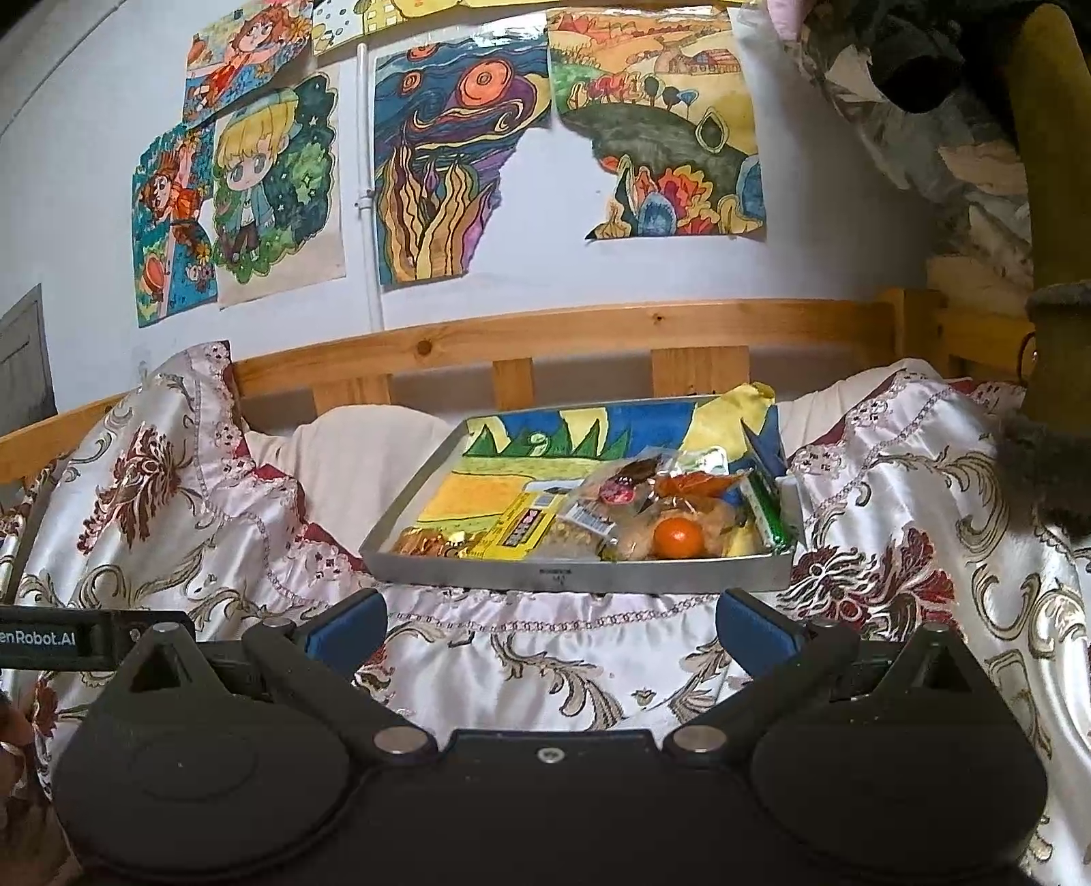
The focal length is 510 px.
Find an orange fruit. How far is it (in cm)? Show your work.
Position in the image: (679, 537)
Edges: (652, 537), (703, 537)
Apparent size = 703 - 652 = 51 px
Actual size ≈ 3.4 cm
Distance from the camera = focal length * actual size / apparent size = 510 * 3.4 / 51 = 34.0 cm
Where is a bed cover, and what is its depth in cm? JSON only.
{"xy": [546, 682], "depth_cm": 28.2}
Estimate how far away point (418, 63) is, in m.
0.531
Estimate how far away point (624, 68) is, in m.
0.509
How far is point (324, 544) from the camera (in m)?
0.449
